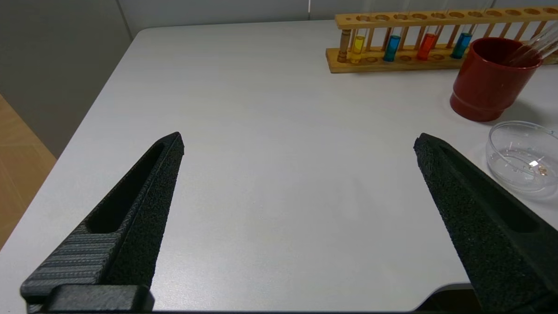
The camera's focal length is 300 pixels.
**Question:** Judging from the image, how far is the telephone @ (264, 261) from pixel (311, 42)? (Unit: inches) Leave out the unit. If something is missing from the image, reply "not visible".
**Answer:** not visible

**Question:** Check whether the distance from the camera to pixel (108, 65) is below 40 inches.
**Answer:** Yes

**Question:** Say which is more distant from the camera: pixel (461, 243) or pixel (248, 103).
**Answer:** pixel (248, 103)

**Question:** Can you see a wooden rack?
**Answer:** Yes

